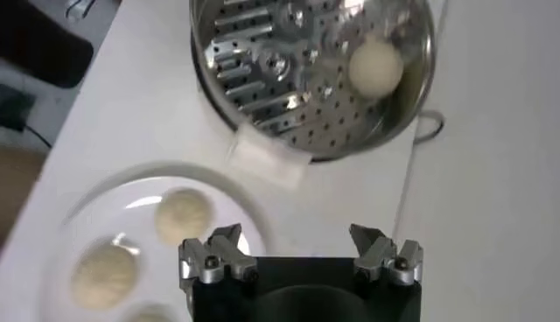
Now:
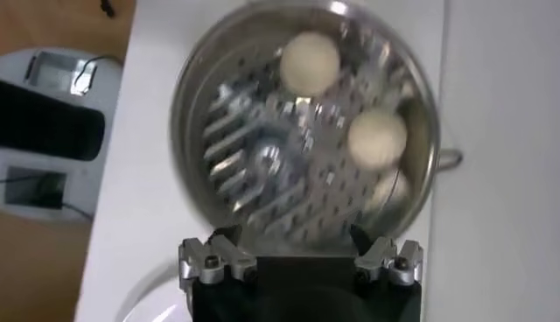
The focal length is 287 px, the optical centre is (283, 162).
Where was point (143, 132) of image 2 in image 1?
[145, 34]
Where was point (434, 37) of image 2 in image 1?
hidden
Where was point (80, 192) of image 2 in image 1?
[46, 119]
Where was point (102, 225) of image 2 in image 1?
[81, 113]
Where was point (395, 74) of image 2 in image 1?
[402, 10]
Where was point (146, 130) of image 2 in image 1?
[148, 33]
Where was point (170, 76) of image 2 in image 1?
out of view
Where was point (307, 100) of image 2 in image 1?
[318, 19]
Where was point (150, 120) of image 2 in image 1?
[155, 25]
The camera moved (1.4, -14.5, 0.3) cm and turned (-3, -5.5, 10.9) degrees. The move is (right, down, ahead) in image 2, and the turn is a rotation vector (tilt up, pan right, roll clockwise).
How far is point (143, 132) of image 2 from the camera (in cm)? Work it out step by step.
Same point in image 1: (145, 34)
Lens distortion: small
Without the rotation = (145, 34) rotated by (3, 5.5, -10.9) degrees = (153, 47)
Parallax in y = 47 - 132 = -85 px
Pixels from centre = 47 - 162 = -115 px
Depth = (focal length * move down - pixels from centre * move ahead) / parallax = (287 * (-14.5) - (-115) * 0.3) / (-85) = (-4161.5 - (-34.5)) / (-85) = -4127 / (-85) = 48.6 cm
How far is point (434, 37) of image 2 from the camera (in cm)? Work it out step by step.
Same point in image 1: hidden, so can't triangulate
Depth ≈ 58.5 cm
